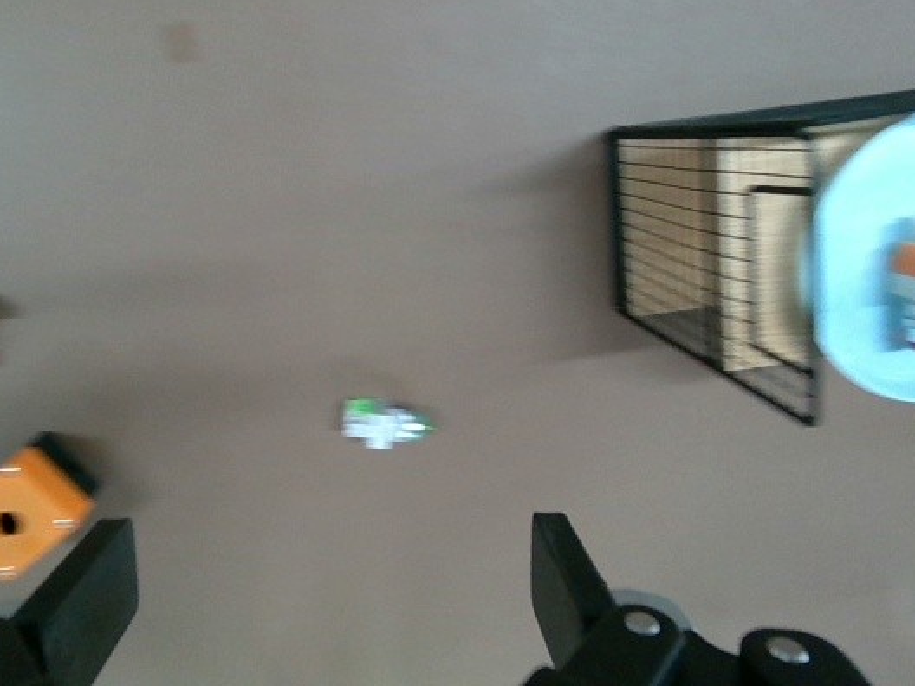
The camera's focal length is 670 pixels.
Input: Where in the image do you see the plate, and how far from the camera (in centimeters)?
Output: (876,262), 41.1 cm
